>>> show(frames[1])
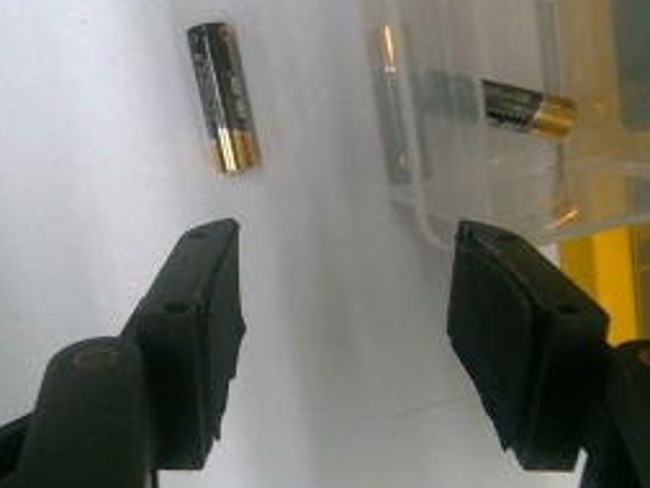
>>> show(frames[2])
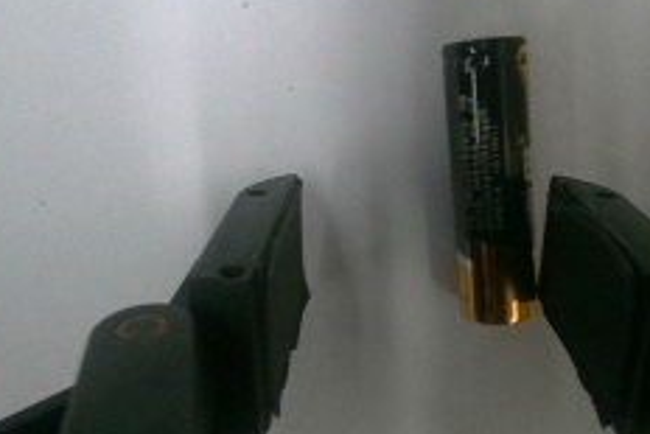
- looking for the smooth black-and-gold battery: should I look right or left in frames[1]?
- Left.
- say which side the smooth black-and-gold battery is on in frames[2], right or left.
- Right.
